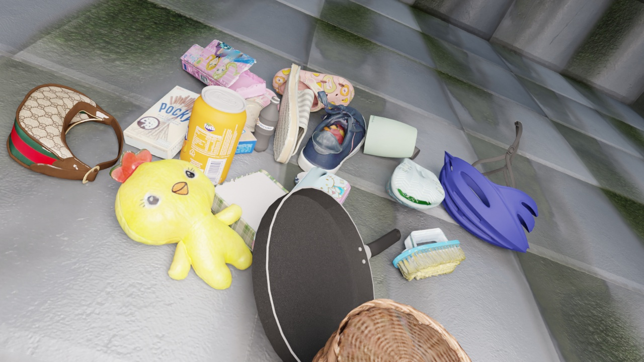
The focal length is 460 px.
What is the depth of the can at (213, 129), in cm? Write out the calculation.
Edge pixels: (234, 91), (205, 175)
Real size parallel to the image plane ≈ 13.6 cm
Size in pixels = √((234 − 205)² + (175 − 91)²) = 89 px
Distance = focal length × real size / size in pixels = 460 × 13.6 / 89 = 70.3 cm
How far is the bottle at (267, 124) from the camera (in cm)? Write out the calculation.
Edge pixels: (276, 96), (256, 151)
Real size parallel to the image plane ≈ 10.6 cm
Size in pixels = √((276 − 256)² + (151 − 96)²) = 59 px
Distance = focal length × real size / size in pixels = 460 × 10.6 / 59 = 82.6 cm
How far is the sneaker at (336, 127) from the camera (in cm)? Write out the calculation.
Edge pixels: (326, 94), (303, 171)
Real size parallel to the image plane ≈ 16.6 cm
Size in pixels = √((326 − 303)² + (171 − 94)²) = 80 px
Distance = focal length × real size / size in pixels = 460 × 16.6 / 80 = 95.5 cm
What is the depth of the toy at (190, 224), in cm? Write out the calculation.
Edge pixels: (124, 152), (244, 269)
Real size parallel to the image plane ≈ 21.5 cm
Size in pixels = √((244 − 124)² + (269 − 152)²) = 168 px
Distance = focal length × real size / size in pixels = 460 × 21.5 / 168 = 58.9 cm
